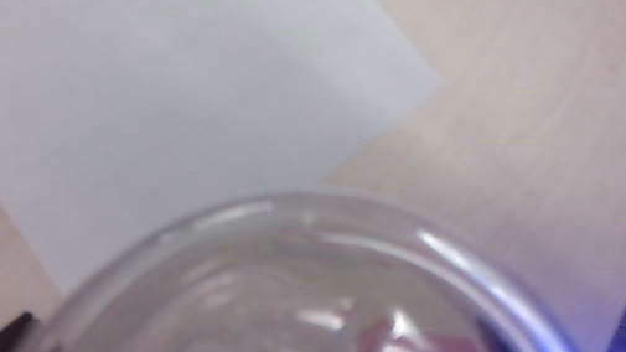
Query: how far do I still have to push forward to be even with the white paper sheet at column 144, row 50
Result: About 18.5 cm, forward only.
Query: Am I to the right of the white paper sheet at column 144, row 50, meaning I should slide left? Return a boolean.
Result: true
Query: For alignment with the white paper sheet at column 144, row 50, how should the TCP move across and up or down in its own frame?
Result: Go 7.2 cm left and 3.3 cm down.
